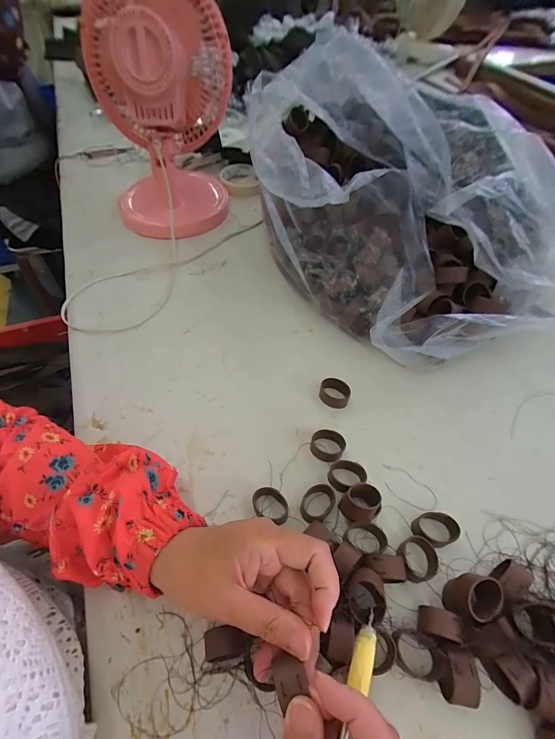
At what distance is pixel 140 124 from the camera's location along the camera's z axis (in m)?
0.54

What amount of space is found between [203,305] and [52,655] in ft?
1.36

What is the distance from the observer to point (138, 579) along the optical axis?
209 millimetres

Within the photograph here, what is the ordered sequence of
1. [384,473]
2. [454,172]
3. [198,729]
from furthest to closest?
[454,172]
[384,473]
[198,729]

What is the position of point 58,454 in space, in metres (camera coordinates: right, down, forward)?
(-0.186, 0.074, 0.268)

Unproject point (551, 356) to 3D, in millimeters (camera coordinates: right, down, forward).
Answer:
(330, -7, 436)

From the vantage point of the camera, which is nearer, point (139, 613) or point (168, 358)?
point (139, 613)

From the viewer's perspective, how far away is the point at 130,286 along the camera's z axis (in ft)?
1.68

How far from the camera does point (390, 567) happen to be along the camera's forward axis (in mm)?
256

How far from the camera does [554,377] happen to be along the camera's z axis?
418mm

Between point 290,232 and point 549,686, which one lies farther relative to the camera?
point 290,232

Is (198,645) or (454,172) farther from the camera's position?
(454,172)

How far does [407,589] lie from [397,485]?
94mm

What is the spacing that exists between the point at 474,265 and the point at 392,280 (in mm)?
86

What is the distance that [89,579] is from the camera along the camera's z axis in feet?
0.76

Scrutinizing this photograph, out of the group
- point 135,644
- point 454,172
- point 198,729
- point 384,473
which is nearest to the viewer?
point 198,729

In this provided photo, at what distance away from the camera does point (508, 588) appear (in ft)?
0.82

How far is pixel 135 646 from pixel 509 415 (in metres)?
0.43

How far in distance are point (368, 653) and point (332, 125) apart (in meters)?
0.48

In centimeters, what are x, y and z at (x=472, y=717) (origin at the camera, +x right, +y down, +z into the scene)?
(14.0, 25.2, 21.7)

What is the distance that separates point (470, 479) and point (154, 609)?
1.054 feet

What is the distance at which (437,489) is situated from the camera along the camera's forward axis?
0.33 metres

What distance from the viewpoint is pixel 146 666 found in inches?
8.88
